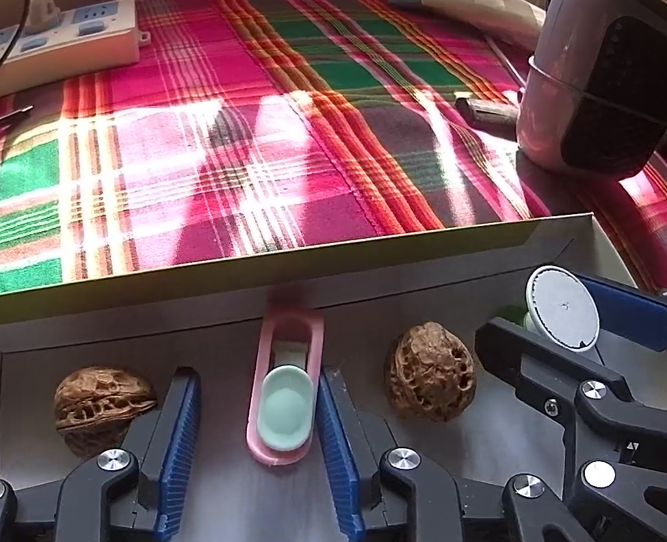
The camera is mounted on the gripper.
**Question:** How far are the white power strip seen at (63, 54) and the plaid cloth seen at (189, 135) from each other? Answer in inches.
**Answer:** 4.6

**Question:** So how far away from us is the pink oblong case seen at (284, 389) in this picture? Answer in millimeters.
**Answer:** 107

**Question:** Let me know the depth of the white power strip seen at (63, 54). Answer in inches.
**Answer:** 7.7

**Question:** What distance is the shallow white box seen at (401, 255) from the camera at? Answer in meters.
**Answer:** 0.134

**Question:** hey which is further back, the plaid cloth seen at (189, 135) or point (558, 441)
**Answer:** plaid cloth seen at (189, 135)

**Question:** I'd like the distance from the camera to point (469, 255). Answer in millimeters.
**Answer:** 149

